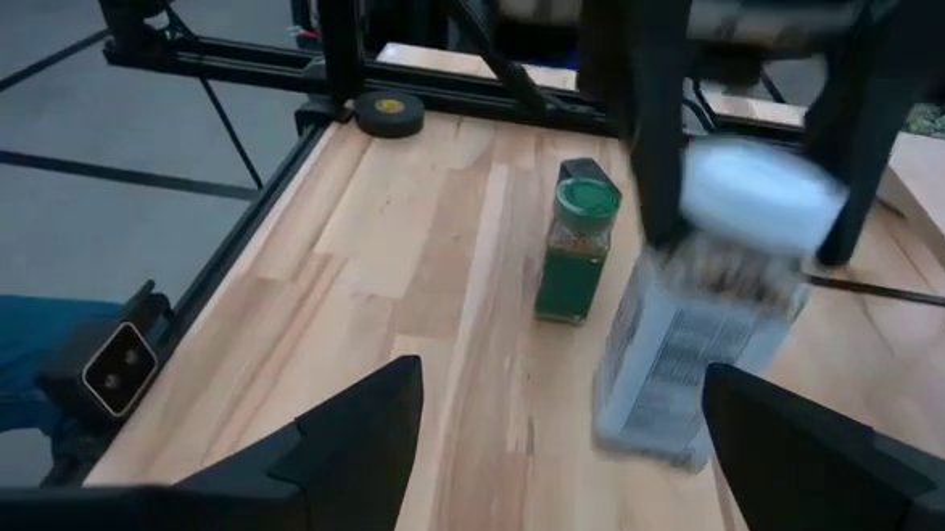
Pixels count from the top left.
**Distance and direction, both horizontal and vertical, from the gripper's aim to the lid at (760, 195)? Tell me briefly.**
Roughly 5cm to the right and 3cm up.

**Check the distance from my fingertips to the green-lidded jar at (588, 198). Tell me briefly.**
The fingertips are 25cm from the green-lidded jar at (588, 198).

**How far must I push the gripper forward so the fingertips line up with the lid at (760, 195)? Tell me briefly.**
Still 4cm.

